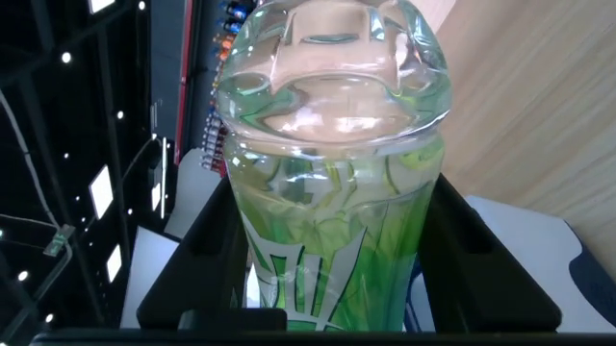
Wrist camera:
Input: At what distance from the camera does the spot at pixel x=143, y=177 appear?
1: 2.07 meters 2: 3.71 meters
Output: 2
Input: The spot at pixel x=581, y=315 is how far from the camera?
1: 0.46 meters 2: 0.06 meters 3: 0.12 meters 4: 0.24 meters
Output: 3
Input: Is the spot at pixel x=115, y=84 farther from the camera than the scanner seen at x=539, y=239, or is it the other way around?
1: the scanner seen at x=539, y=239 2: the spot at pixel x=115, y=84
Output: 2
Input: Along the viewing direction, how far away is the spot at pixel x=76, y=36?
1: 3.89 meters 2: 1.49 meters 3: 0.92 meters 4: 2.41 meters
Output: 4
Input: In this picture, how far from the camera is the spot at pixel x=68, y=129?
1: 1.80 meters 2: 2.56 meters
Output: 2
